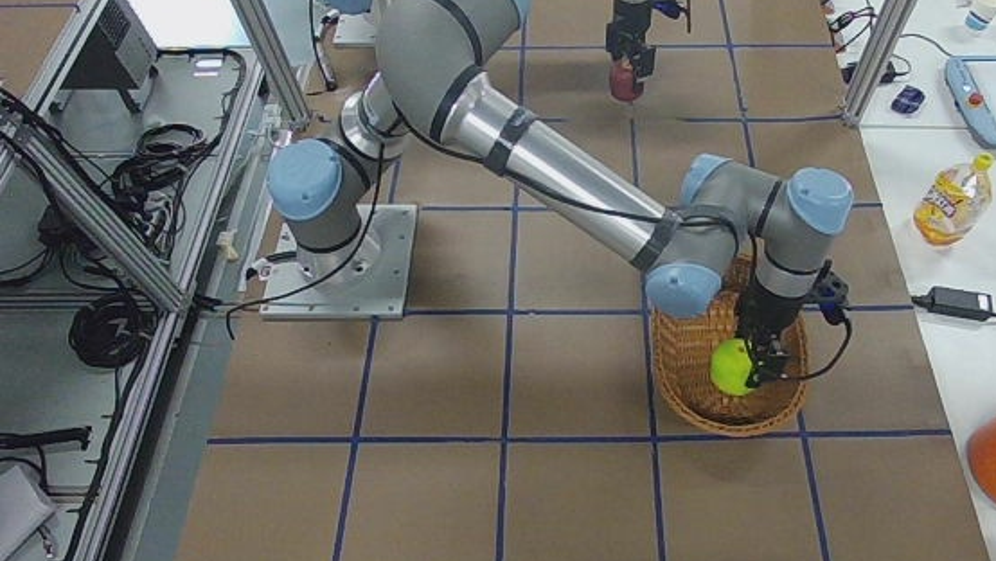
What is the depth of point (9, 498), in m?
1.61
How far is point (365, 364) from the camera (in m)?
1.14
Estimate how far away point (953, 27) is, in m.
1.70
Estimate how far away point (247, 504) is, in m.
1.01
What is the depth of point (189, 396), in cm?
200.6
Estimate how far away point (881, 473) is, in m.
1.03
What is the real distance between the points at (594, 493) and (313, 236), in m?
0.61
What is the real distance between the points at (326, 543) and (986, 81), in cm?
170.9
